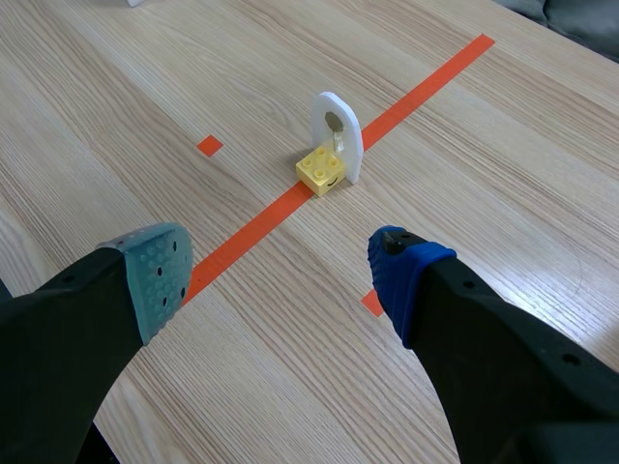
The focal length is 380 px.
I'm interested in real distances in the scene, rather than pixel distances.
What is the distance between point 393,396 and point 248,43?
40.1 centimetres

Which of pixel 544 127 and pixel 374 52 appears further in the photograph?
pixel 374 52

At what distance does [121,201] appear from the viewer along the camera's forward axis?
345 millimetres

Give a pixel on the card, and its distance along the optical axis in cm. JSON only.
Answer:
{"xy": [338, 134], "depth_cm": 31.5}

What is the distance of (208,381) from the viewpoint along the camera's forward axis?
277 millimetres

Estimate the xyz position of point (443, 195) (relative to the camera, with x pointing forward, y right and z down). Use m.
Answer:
(0.344, 0.117, -0.032)

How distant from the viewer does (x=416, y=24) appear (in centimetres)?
45.0

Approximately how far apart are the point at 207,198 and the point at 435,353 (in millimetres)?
284

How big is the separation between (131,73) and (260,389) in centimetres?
36.4

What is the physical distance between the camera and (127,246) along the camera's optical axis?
10.7 cm

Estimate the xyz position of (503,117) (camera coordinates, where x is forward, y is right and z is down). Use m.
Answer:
(0.383, 0.193, -0.116)

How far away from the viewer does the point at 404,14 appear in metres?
0.457

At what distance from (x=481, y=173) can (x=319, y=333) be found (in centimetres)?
21.2

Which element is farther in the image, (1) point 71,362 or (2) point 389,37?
(2) point 389,37

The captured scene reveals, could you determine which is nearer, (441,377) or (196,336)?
(441,377)

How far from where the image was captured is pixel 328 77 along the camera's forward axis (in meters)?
0.412

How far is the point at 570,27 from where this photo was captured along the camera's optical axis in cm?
45.8

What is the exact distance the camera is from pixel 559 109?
387 mm
